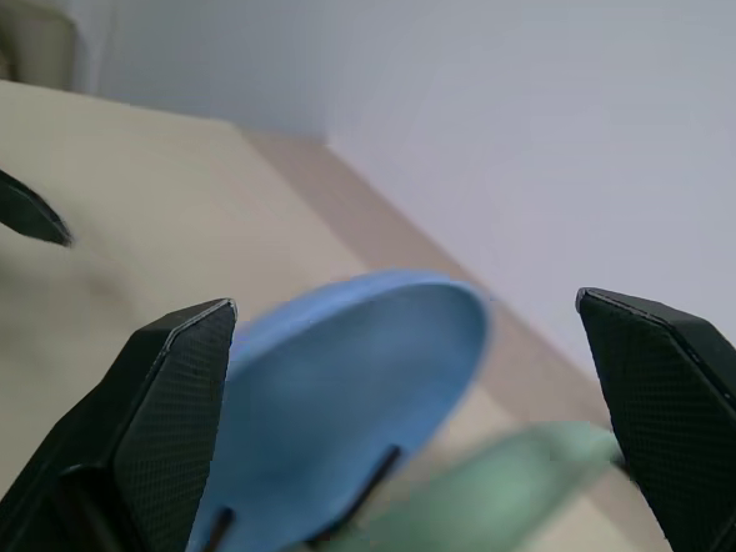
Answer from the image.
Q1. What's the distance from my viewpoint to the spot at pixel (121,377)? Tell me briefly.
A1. The spot at pixel (121,377) sits about 6.6 centimetres away.

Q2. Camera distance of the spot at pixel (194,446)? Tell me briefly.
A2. It's 7.8 centimetres away.

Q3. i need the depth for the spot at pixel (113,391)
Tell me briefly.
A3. 6.3 centimetres, roughly.

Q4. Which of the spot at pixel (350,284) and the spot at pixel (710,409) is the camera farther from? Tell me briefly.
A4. The spot at pixel (350,284).

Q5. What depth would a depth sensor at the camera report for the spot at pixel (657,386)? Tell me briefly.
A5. 7.5 centimetres, roughly.

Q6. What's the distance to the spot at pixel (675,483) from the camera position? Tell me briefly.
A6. Approximately 7.1 centimetres.

